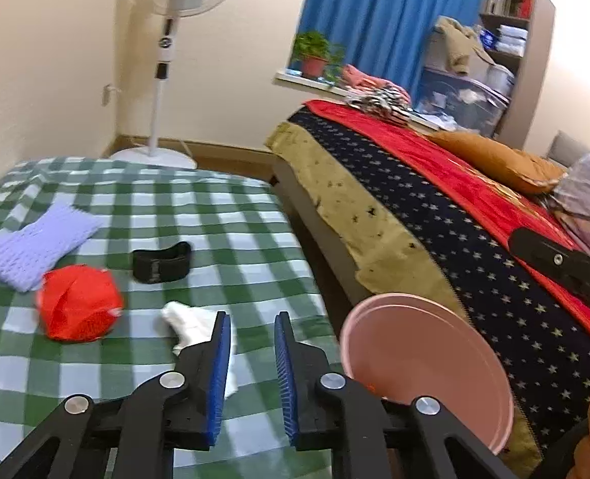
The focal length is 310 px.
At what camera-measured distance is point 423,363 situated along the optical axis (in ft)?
1.394

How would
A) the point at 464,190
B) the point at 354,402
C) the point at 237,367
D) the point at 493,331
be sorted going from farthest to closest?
the point at 464,190 > the point at 493,331 > the point at 237,367 > the point at 354,402

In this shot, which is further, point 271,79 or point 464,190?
point 271,79

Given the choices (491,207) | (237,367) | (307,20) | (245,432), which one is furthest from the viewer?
(307,20)

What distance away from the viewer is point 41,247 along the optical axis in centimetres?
25.0

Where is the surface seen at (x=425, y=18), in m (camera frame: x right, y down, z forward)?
(1.138, -1.778, 1.929)

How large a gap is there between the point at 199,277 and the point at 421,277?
1.186 ft

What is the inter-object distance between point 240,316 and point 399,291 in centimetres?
35.2

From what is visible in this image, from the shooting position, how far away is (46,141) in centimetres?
52.3

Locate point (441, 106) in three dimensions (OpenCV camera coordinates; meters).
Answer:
(1.174, -1.027, 2.115)

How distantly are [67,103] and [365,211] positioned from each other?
31.53 inches

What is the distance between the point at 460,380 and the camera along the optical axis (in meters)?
0.377

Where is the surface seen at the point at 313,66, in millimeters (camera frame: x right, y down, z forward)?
(139, -1024, 1661)

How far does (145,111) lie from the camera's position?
1.286 meters

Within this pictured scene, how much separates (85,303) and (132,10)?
1.435 m

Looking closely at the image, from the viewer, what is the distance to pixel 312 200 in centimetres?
88.7

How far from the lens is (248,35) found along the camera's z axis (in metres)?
1.240

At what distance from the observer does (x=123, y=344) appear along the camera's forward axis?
0.218 meters

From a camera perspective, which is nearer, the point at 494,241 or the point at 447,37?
the point at 494,241

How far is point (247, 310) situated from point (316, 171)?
2.146ft

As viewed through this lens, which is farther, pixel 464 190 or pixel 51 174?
pixel 464 190

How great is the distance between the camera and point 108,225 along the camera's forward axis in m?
0.341

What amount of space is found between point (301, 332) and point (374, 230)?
38.2 cm
